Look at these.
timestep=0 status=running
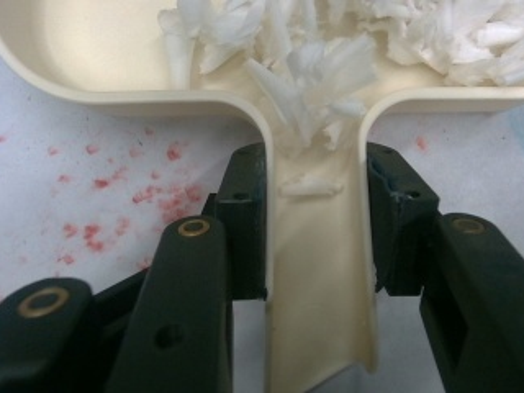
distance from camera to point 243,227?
0.073 meters
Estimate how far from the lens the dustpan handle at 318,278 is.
0.095 meters
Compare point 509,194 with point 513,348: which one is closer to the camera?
Point 513,348
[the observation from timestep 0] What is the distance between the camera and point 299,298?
0.094 meters
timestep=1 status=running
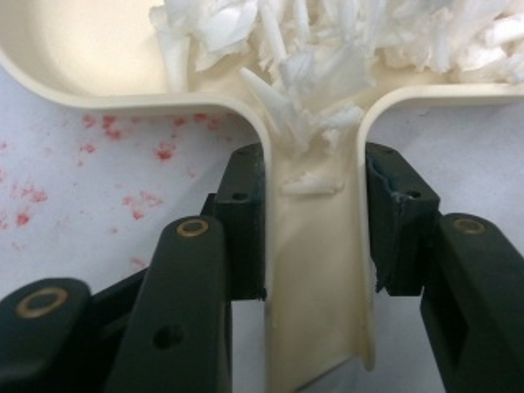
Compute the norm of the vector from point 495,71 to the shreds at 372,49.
0.033 meters
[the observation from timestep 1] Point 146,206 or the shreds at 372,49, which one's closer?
The shreds at 372,49
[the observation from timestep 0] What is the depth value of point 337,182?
0.095 meters
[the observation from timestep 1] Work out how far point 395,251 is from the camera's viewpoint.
0.072 meters
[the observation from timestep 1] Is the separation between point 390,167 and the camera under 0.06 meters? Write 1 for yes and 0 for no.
0
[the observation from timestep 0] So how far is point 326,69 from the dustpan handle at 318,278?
0.056 meters
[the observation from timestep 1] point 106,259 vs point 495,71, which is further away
Point 106,259
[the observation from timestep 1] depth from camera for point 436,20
0.086 meters
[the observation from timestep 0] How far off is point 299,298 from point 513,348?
0.057 meters
